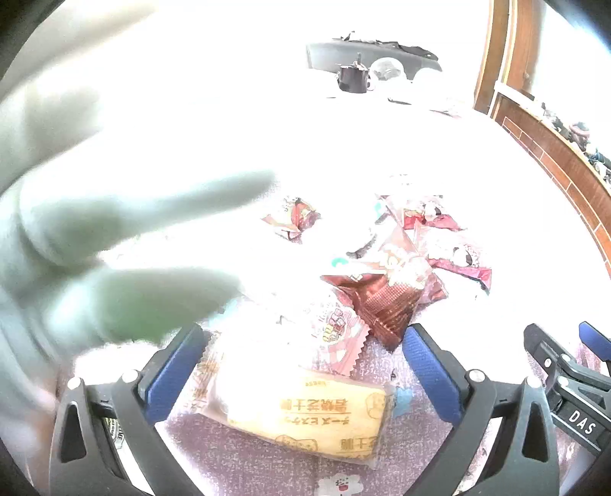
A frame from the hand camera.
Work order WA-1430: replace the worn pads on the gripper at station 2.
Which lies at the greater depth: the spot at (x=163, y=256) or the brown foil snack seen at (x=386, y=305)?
spot at (x=163, y=256)
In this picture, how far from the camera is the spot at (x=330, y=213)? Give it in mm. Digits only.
149
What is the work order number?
The work order number is WA-1430.
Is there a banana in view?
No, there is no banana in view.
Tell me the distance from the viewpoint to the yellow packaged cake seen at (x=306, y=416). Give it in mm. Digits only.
72
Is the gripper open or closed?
It is open.
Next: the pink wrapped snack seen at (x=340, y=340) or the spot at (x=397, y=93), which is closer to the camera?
pink wrapped snack seen at (x=340, y=340)
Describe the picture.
A gripper with blue pads is held open over a pile of wrapped snacks on a patterned cloth, with a pale hand at the left and a bright, overexposed background.
